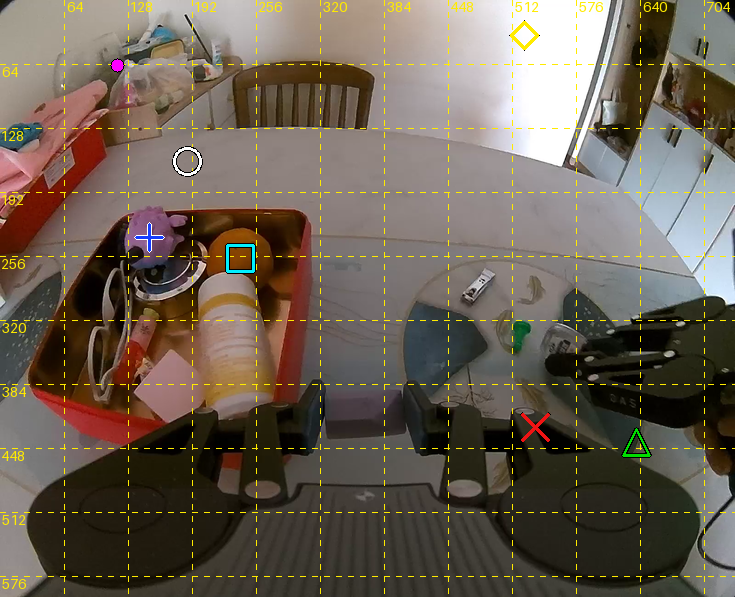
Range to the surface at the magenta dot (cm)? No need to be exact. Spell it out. Fifty-three centimetres.
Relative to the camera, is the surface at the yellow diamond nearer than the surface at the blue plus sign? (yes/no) No.
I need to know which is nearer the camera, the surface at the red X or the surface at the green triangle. The surface at the red X.
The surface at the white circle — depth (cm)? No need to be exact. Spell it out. Forty-four centimetres.
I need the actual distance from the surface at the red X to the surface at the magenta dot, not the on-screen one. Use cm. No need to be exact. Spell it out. One hundred three centimetres.
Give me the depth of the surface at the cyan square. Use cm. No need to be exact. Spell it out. Twenty-three centimetres.
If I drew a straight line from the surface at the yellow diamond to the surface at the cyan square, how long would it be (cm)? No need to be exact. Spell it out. One hundred twenty-five centimetres.
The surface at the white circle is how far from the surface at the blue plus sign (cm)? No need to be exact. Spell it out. Thirty centimetres.
